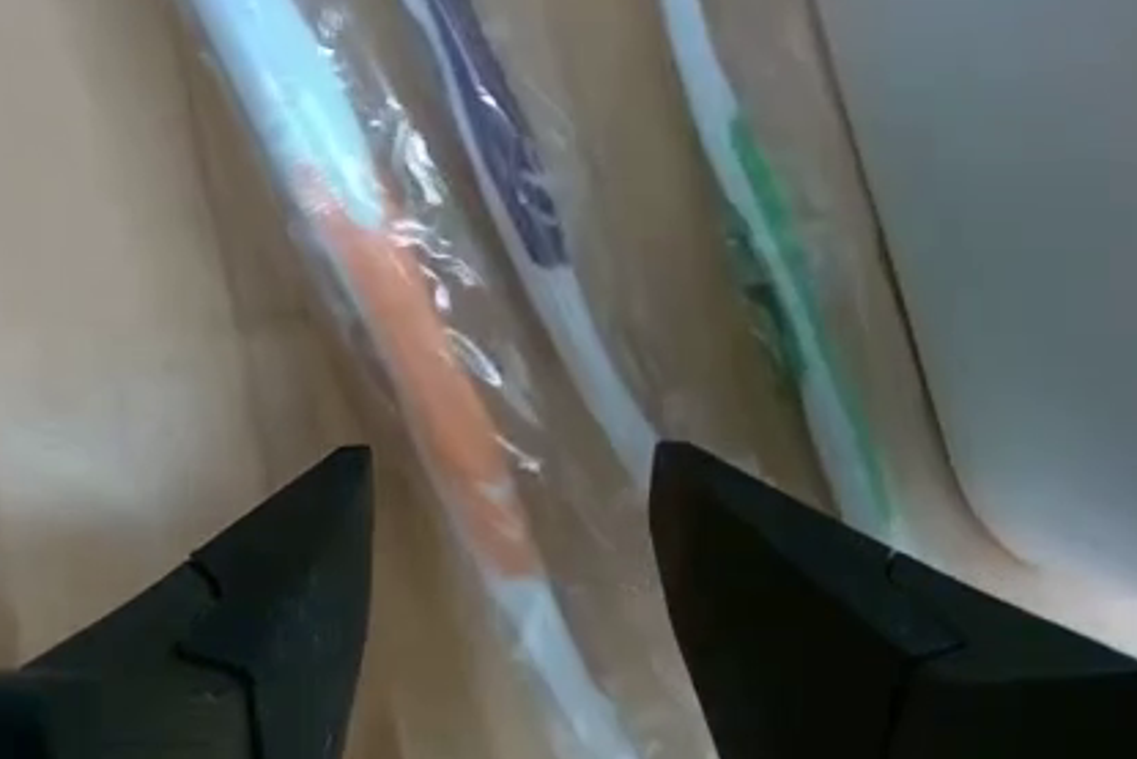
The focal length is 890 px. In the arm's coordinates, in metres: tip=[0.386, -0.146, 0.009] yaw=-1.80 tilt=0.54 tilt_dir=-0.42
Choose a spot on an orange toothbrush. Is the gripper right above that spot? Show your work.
Orange toothbrush: pixel (395, 374)
Going straight down, the gripper lands at: (511, 490)
Error right in the picture ≈ -0.016 m
Error up in the picture ≈ 0.016 m
Picture right, in the arm's axes = (cos(yaw), sin(yaw)) = (cos(-1.80), sin(-1.80)) = (-0.227, -0.974)
Picture up, in the arm's axes = (-sin(yaw), cos(yaw)) = (0.974, -0.227)
Move = error right × picture right + error up × picture up = -0.016 × (-0.227, -0.974) + 0.016 × (0.974, -0.227) = (0.019, 0.012) m
New position = tip + move = (0.386, -0.146) + (0.019, 0.012) = (0.405, -0.134) m
Length of the move = √(0.019² + 0.012²) = 0.022 m
Lined up (within 0.02 m)? 0.022 ≥ 0.02, so no
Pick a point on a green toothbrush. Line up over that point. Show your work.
Green toothbrush: pixel (765, 264)
Going straight down, the gripper lands at: (511, 490)
Error right in the picture ≈ 0.038 m
Error up in the picture ≈ 0.031 m
Picture right, in the arm's axes = (cos(yaw), sin(yaw)) = (cos(-1.80), sin(-1.80)) = (-0.227, -0.974)
Picture up, in the arm's axes = (-sin(yaw), cos(yaw)) = (0.974, -0.227)
Move = error right × picture right + error up × picture up = 0.038 × (-0.227, -0.974) + 0.031 × (0.974, -0.227) = (0.022, -0.044) m
New position = tip + move = (0.386, -0.146) + (0.022, -0.044) = (0.408, -0.190) m
Length of the move = √(0.022² + (-0.044)²) = 0.049 m
Lined up before moving (within 0.02 m)? 0.049 ≥ 0.02, so no
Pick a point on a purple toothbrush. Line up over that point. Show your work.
Purple toothbrush: pixel (467, 56)
Going straight down, the gripper lands at: (511, 490)
Error right in the picture ≈ -0.006 m
Error up in the picture ≈ 0.061 m
Picture right, in the arm's axes = (cos(yaw), sin(yaw)) = (cos(-1.80), sin(-1.80)) = (-0.227, -0.974)
Picture up, in the arm's axes = (-sin(yaw), cos(yaw)) = (0.974, -0.227)
Move = error right × picture right + error up × picture up = -0.006 × (-0.227, -0.974) + 0.061 × (0.974, -0.227) = (0.061, -0.008) m
New position = tip + move = (0.386, -0.146) + (0.061, -0.008) = (0.447, -0.154) m
Length of the move = √(0.061² + (-0.008)²) = 0.062 m
Lined up before moving (within 0.02 m)? 0.062 ≥ 0.02, so no
